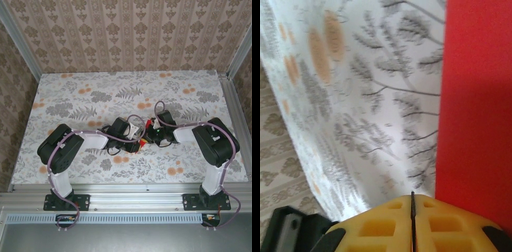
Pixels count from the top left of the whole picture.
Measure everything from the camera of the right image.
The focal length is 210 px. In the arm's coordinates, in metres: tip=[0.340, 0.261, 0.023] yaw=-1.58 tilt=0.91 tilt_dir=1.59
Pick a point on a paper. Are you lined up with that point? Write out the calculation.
Paper: pixel (503, 131)
Going straight down, the gripper lands at: (429, 193)
Gap right in the picture ≈ 0.030 m
Gap up in the picture ≈ 0.047 m
Picture right, in the arm's axes = (cos(yaw), sin(yaw)) = (cos(-1.58), sin(-1.58)) = (-0.009, -1.000)
Picture up, in the arm's axes = (-sin(yaw), cos(yaw)) = (1.000, -0.009)
Move = gap right · picture right + gap up · picture up = 0.030 · (-0.009, -1.000) + 0.047 · (1.000, -0.009) = (0.047, -0.030) m
Goal = tip + move = (0.340, 0.261) + (0.047, -0.030) = (0.387, 0.231) m
Length of the move = √(0.047² + (-0.030)²) = 0.056 m
Lined up (within 0.02 m)? 0.056 ≥ 0.02, so no
